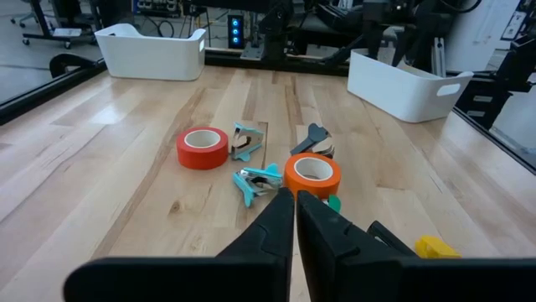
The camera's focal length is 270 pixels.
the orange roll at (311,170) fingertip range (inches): 6.5
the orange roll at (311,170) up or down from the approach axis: down
